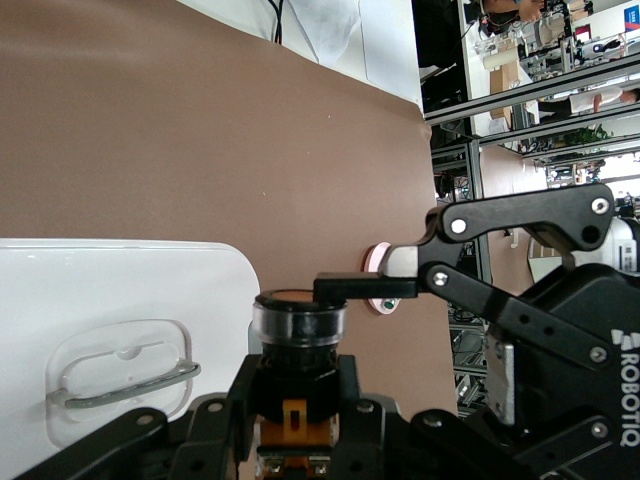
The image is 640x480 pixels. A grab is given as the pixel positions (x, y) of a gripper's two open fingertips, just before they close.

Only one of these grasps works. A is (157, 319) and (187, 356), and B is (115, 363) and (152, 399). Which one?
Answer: B

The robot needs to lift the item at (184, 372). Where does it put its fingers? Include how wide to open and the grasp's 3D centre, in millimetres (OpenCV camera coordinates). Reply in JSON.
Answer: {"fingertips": [[138, 366], [139, 399]], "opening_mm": 27, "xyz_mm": [-156, 117, 326]}

